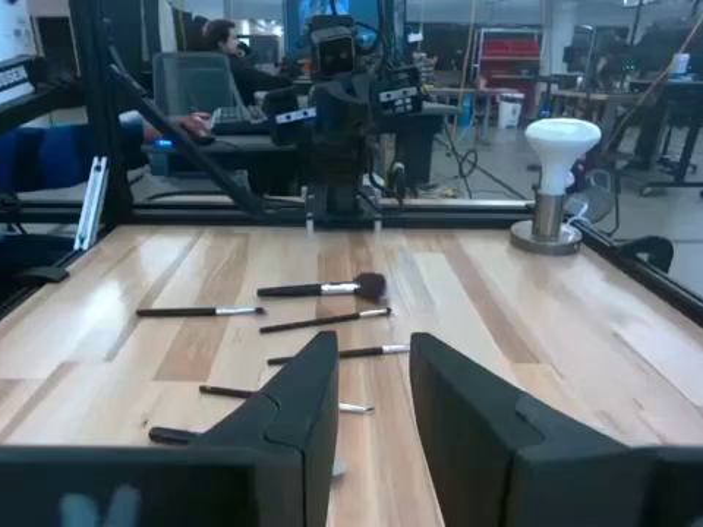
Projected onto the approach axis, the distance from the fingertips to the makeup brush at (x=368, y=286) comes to 402 mm.
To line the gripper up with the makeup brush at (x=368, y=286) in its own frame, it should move 33 mm to the right and 155 mm down.
